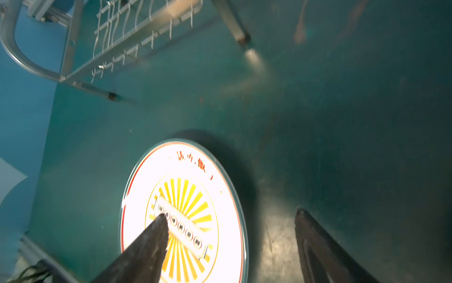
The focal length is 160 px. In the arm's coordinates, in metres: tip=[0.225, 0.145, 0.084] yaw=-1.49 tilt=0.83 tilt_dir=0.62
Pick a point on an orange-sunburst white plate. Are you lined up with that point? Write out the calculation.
Orange-sunburst white plate: pixel (179, 184)
Where the gripper would land, going straight down: (264, 201)
Error right in the image ≈ -0.112 m
Error up in the image ≈ 0.011 m
Image right, in the arm's axes = (cos(yaw), sin(yaw)) = (cos(-1.49), sin(-1.49)) = (0.081, -0.997)
Image up, in the arm's axes = (-sin(yaw), cos(yaw)) = (0.997, 0.081)
Move = error right × image right + error up × image up = -0.112 × (0.081, -0.997) + 0.011 × (0.997, 0.081) = (0.002, 0.113) m
Goal = tip + move = (0.225, 0.145) + (0.002, 0.113) = (0.227, 0.258) m
Distance to move = √(0.002² + 0.113²) = 0.113 m
Lined up (within 0.02 m)? 0.113 ≥ 0.02, so no
